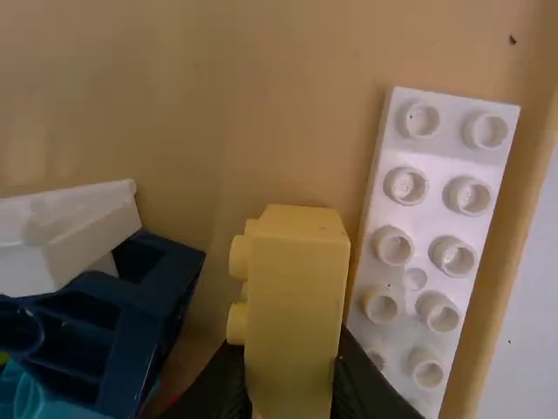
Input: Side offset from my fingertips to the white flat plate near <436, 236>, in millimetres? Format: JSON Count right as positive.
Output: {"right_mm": 40}
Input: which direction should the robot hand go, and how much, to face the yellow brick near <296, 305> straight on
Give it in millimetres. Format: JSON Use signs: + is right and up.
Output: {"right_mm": 2, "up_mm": 23}
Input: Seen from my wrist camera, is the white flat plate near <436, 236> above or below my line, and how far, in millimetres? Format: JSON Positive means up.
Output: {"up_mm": 27}
